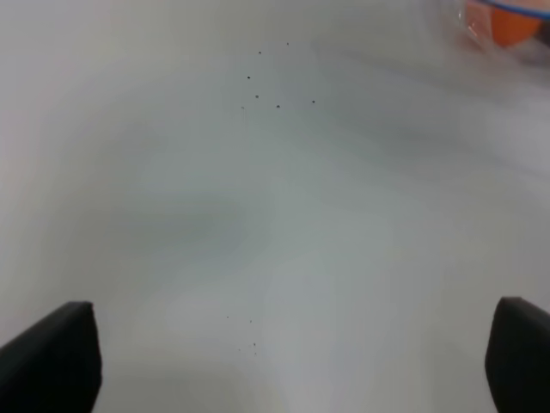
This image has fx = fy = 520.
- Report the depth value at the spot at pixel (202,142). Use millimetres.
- Around 461 mm.
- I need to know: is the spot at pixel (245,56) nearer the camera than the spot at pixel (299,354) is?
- No
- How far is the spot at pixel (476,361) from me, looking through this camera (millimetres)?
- Close to 339 mm.
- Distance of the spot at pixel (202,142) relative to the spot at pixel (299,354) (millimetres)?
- About 210 mm apart.
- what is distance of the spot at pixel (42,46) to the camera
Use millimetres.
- That's 537 mm.
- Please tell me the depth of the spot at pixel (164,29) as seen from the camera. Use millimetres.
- It's about 555 mm away.
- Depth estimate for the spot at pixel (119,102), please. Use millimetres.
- Maybe 491 mm.
